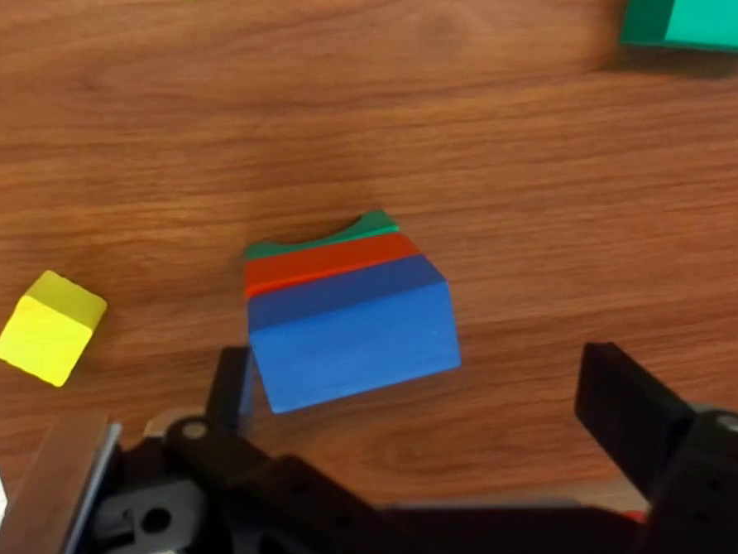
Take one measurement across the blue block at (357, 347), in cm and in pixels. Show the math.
Actual size: about 3.9 cm
Edge pixels: (339, 275), (368, 389)
Size in the image = sqrt((368 - 339)^2 + (389 - 275)^2) = 118 px
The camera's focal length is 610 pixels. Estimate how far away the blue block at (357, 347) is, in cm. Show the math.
Distance = focal length * actual size / size in the image = 610 * 3.9 / 118 = 20.2 cm
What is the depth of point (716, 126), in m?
0.27
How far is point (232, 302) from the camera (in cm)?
27.4
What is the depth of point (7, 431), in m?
0.29
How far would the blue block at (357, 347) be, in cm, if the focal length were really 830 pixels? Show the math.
Distance = focal length * actual size / size in the image = 830 * 3.9 / 118 = 27.4 cm
